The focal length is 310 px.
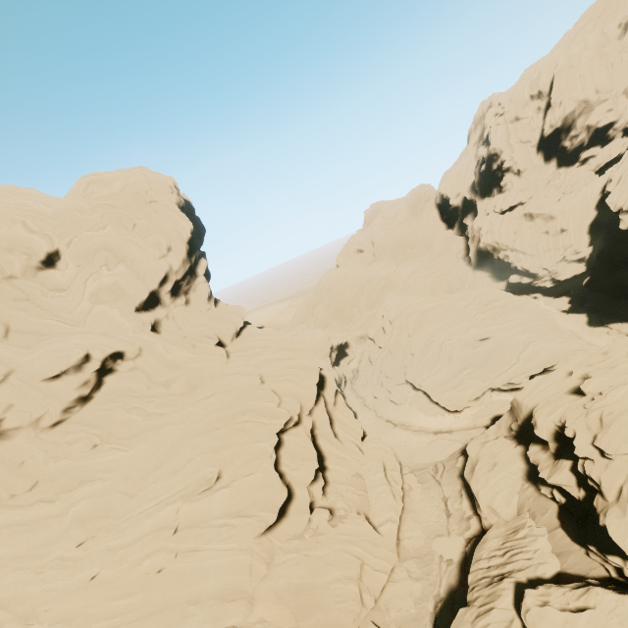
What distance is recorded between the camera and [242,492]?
72.7 ft

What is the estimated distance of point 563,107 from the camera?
51.5 m

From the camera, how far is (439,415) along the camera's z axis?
41906 mm

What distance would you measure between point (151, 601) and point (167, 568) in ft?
5.03

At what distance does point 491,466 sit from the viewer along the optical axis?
2639cm

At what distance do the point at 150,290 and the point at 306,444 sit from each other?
20391mm

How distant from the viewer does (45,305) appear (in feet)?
92.6

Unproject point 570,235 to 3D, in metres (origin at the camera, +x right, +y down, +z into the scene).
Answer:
(44.41, -13.50, 54.34)

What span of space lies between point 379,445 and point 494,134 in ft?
197

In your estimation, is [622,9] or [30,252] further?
[622,9]

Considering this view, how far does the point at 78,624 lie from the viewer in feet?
58.1

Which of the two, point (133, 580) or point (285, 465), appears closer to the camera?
point (133, 580)

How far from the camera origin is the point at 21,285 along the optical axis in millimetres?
27953

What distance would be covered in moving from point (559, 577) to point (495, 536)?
5.74 m

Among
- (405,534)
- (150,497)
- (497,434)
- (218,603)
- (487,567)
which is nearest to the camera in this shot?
(218,603)

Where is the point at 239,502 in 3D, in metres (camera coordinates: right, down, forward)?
(-5.11, 13.04, 21.67)

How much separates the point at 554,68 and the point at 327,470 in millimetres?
70704

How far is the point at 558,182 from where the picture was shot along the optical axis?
60.7 meters

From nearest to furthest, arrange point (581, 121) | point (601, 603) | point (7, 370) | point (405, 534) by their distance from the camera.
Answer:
1. point (601, 603)
2. point (7, 370)
3. point (405, 534)
4. point (581, 121)

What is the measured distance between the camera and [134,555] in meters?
19.8

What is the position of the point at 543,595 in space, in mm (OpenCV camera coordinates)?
(10592, 12996, 14516)

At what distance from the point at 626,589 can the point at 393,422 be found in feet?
102

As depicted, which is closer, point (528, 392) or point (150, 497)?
point (150, 497)
